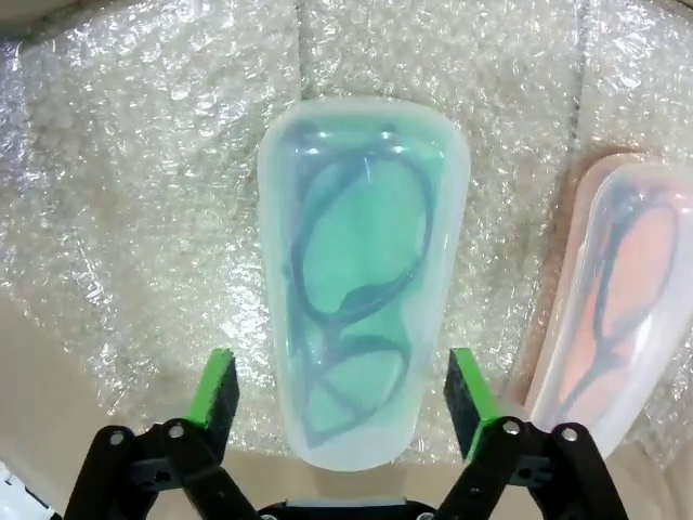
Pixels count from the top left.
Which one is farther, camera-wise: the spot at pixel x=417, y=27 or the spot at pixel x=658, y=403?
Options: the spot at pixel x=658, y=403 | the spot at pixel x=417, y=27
the spot at pixel x=658, y=403

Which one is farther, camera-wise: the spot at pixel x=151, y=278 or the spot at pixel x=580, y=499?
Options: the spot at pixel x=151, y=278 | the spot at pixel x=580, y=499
the spot at pixel x=151, y=278

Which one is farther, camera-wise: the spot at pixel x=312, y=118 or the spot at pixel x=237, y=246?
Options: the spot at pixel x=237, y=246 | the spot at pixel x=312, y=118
the spot at pixel x=237, y=246

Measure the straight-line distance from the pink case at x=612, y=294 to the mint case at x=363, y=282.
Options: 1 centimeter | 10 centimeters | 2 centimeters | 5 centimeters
10 centimeters

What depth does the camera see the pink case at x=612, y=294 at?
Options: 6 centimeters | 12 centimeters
12 centimeters

